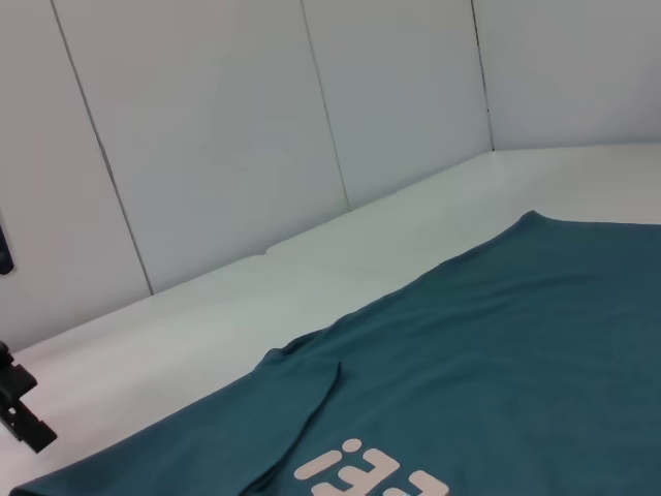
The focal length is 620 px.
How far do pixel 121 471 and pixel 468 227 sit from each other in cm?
55.5

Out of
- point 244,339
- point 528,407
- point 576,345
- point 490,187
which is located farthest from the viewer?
point 490,187

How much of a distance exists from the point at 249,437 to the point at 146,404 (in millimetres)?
148

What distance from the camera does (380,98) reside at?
1.143 m

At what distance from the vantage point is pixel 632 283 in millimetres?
582

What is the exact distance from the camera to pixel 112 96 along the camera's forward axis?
87.6 cm

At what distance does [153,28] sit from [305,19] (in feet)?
0.844

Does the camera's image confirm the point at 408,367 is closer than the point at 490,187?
Yes

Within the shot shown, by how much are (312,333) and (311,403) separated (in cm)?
12.7

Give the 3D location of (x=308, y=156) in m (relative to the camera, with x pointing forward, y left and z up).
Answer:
(1.072, 0.048, 0.160)

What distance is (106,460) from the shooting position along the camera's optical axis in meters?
0.510

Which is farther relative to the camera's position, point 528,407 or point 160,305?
point 160,305

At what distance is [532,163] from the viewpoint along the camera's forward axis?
112.8 centimetres

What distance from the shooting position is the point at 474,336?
0.559 meters

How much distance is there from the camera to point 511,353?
514 millimetres

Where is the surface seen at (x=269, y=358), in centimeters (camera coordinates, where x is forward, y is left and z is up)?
(60.9, 6.6, -10.5)

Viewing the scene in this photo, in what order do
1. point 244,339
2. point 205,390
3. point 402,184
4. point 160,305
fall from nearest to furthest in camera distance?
point 205,390 < point 244,339 < point 160,305 < point 402,184

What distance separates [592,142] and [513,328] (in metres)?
0.708

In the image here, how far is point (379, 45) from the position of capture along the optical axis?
112.4cm

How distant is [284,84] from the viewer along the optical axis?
3.367 ft

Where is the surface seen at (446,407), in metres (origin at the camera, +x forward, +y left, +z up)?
(0.459, -0.080, -0.115)

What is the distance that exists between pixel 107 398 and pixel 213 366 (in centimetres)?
10.6
